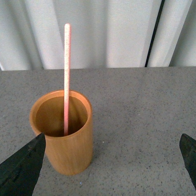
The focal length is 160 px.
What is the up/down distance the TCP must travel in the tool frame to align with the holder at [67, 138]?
0.059 m down
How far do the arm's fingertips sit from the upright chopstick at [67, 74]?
0.144 m
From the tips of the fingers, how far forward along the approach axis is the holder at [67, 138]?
0.063 m
